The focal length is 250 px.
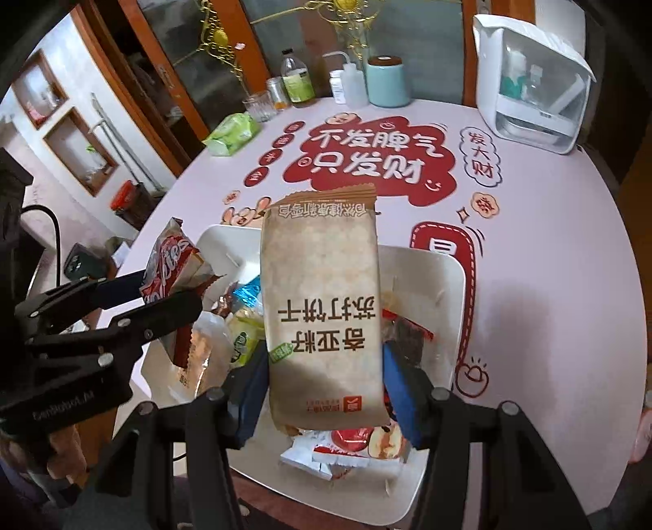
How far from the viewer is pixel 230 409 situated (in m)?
0.071

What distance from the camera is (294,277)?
115 mm

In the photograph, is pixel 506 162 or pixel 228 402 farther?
pixel 506 162

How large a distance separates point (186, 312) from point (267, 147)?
0.539m

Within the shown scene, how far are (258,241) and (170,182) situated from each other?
4.892ft

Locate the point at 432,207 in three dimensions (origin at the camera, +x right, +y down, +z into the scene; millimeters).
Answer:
(161, -112, 347)

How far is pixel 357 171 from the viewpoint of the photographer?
1.363 feet

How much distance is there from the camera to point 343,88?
1.679ft

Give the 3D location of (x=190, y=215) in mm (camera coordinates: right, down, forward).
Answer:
(-302, -143, 477)

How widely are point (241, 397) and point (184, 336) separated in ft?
0.224

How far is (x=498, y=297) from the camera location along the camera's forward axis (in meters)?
0.264

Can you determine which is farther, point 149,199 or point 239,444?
point 149,199

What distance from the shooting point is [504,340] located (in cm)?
23.9

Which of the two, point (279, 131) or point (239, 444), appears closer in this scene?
point (239, 444)

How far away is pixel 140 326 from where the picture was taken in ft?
0.298

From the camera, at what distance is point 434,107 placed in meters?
0.492

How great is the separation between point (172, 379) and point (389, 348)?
0.892 feet

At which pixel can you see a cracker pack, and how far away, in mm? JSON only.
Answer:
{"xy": [321, 309], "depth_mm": 114}
